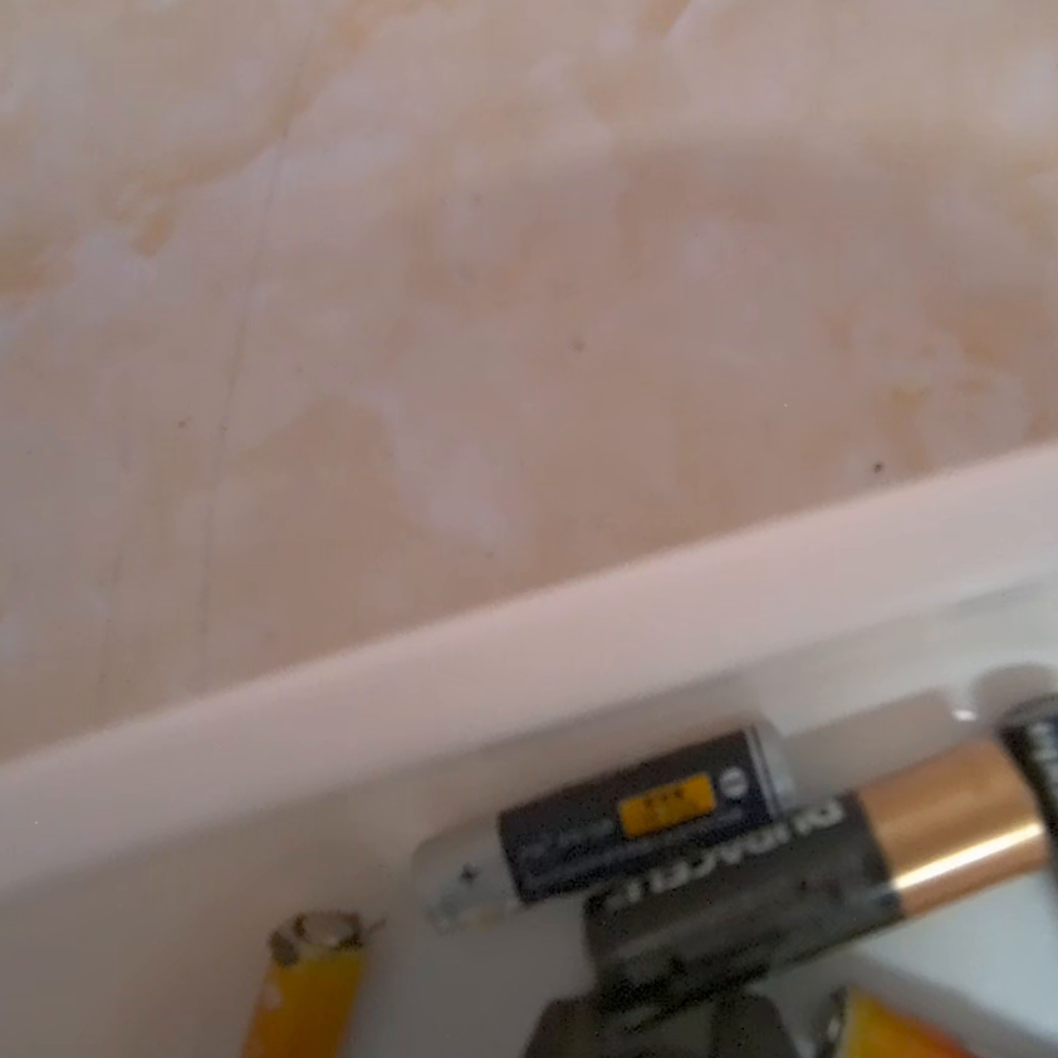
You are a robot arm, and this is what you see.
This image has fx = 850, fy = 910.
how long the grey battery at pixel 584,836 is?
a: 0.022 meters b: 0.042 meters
b

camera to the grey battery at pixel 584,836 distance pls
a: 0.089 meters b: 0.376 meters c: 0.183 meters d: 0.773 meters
a

